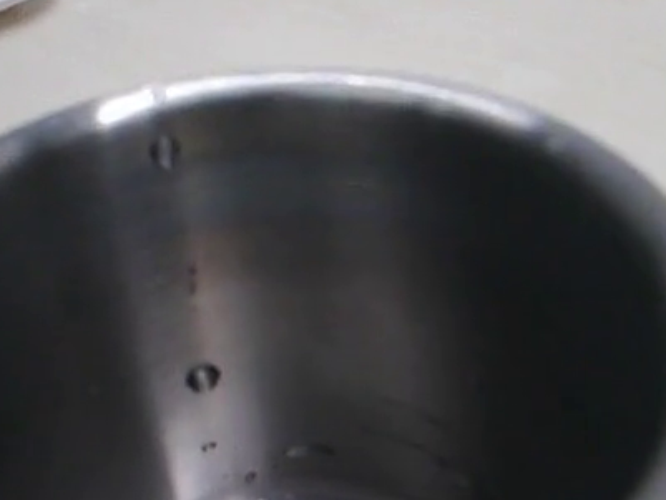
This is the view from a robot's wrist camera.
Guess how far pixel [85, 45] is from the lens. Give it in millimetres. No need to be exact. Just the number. 319
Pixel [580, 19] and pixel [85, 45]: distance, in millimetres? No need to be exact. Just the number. 188
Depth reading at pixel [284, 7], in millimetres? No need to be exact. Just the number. 340
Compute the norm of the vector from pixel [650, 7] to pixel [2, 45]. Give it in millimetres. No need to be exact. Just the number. 249
